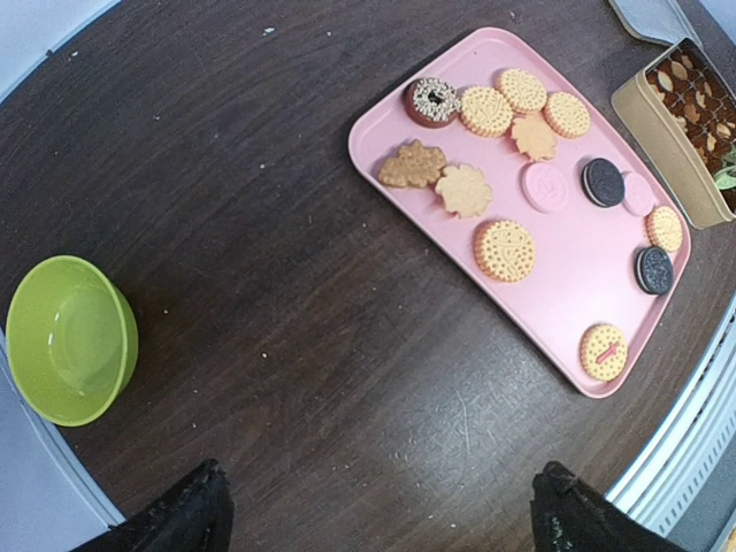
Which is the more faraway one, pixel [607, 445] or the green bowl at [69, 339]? Pixel [607, 445]
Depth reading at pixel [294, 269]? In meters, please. 0.271 m
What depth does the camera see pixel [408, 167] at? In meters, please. 0.276 m
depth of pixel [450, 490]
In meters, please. 0.268 m
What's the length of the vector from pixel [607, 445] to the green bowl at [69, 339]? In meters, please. 0.458 m
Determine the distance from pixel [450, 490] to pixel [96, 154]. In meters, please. 0.402 m
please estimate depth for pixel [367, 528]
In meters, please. 0.257 m
